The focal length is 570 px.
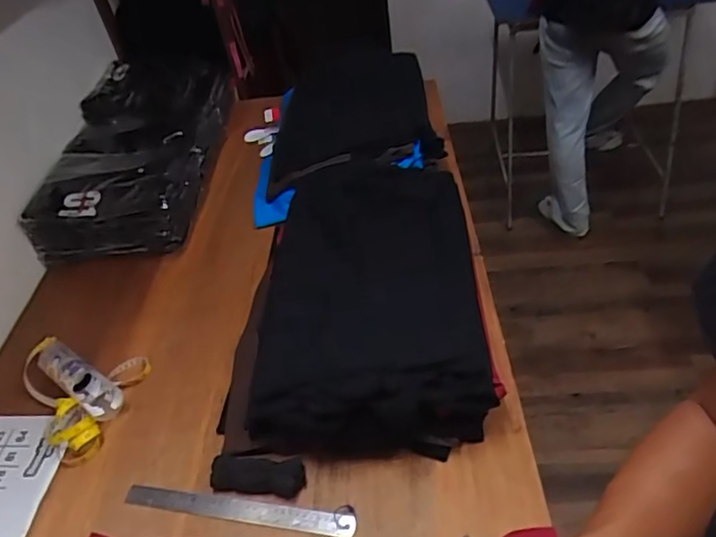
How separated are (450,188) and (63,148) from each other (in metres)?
0.889

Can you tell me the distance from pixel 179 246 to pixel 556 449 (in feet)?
3.843

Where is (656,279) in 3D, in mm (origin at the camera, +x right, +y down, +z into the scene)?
(1117, 42, 2148)

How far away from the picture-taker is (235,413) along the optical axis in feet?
2.843

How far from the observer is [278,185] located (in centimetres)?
127.3

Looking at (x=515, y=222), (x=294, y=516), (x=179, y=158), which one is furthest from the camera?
(x=515, y=222)

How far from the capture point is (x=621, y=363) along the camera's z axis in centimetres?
187.5

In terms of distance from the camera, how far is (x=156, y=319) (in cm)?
104.6

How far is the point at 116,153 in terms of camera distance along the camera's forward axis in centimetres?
126.0

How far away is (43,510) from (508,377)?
715mm

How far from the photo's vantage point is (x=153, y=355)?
100.9cm

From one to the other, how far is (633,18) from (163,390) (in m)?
1.770

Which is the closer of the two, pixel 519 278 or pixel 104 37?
pixel 104 37

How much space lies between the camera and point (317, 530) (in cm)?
74.4

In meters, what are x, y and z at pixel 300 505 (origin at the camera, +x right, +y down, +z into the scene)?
(-0.079, 0.325, 0.785)

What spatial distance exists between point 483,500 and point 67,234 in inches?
35.99

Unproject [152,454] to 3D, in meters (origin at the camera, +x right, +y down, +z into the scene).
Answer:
(-0.307, 0.278, 0.856)

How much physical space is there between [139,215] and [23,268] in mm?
315

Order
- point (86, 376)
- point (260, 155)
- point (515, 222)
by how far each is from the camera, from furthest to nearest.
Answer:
point (515, 222) > point (260, 155) > point (86, 376)

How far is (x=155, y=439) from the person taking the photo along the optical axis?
34.28 inches

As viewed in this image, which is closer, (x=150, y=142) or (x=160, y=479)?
(x=160, y=479)

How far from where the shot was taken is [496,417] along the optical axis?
2.770 ft

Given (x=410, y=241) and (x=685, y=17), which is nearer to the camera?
(x=410, y=241)
